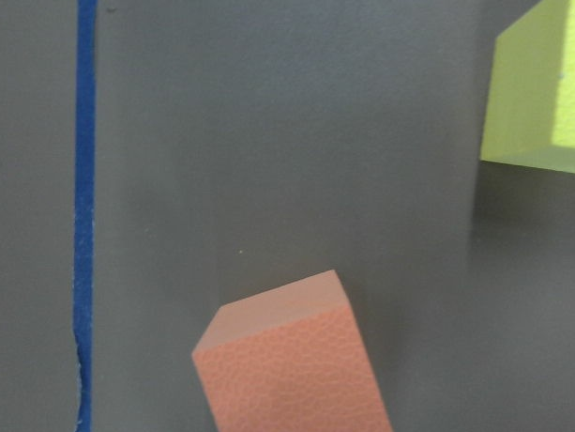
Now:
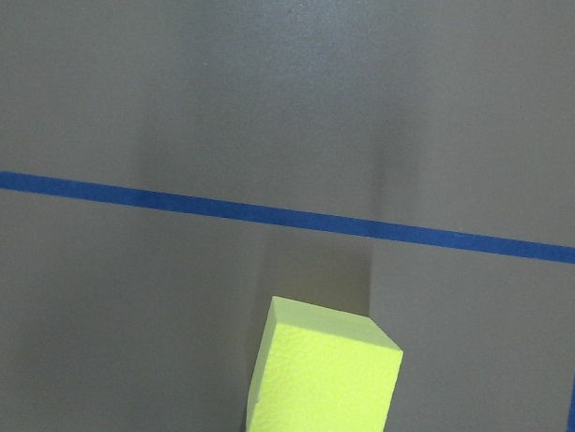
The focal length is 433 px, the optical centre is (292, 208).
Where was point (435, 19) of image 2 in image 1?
out of view
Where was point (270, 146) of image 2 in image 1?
out of view
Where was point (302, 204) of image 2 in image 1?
out of view
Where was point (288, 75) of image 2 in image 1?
out of view
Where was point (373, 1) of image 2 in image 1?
out of view
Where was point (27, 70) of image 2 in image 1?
out of view
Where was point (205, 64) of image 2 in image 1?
out of view
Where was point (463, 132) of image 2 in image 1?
out of view
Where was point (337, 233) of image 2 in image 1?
out of view
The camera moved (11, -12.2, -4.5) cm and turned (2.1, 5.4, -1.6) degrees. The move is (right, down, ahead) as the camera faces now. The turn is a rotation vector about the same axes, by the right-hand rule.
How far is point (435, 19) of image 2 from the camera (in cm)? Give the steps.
In image 1: out of view, so can't triangulate
Depth ≈ 25.9 cm
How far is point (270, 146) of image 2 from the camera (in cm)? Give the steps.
In image 1: out of view, so can't triangulate
Depth ≈ 25.4 cm
